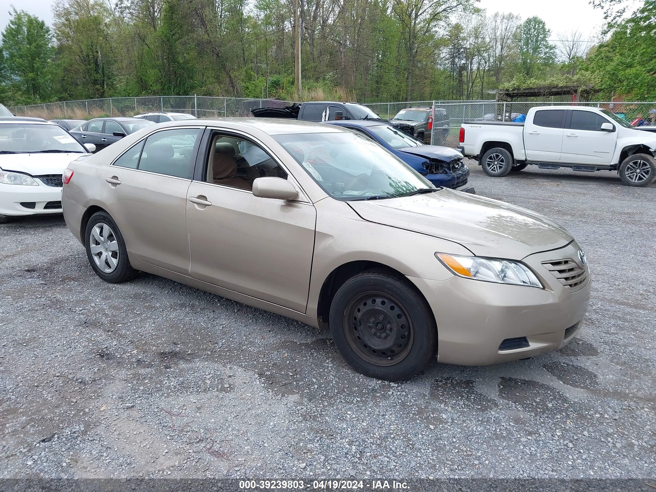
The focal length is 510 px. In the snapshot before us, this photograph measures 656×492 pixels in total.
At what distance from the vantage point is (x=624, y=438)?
2.80m

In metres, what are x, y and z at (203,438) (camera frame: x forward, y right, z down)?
(2.77, -0.68, 1.05)

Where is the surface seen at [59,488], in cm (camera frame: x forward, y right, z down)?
(238, -126, 114)

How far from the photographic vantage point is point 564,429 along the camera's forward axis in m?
2.88

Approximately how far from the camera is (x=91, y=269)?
566 centimetres

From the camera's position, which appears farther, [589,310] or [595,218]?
[595,218]

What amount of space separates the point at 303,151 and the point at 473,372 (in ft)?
6.74

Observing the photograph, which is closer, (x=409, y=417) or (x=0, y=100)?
(x=409, y=417)

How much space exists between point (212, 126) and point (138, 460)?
106 inches

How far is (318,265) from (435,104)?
1697 centimetres

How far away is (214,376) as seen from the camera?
3420mm

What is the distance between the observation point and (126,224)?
4.66m

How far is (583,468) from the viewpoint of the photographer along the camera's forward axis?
8.40ft

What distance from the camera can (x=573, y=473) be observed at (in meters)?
2.53

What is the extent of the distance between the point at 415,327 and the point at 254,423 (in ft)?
3.63

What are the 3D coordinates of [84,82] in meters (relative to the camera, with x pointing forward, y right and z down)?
(54.50, -26.09, -17.50)

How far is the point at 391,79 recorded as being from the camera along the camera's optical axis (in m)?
50.8

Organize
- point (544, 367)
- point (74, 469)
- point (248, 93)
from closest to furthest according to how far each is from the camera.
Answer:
point (74, 469)
point (544, 367)
point (248, 93)

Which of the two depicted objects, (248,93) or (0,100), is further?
(0,100)

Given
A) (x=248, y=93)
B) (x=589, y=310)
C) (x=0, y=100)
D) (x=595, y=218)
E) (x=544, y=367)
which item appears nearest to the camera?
(x=544, y=367)

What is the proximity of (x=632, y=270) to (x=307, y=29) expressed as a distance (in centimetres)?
4244

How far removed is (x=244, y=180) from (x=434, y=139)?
16.0m

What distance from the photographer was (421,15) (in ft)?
155
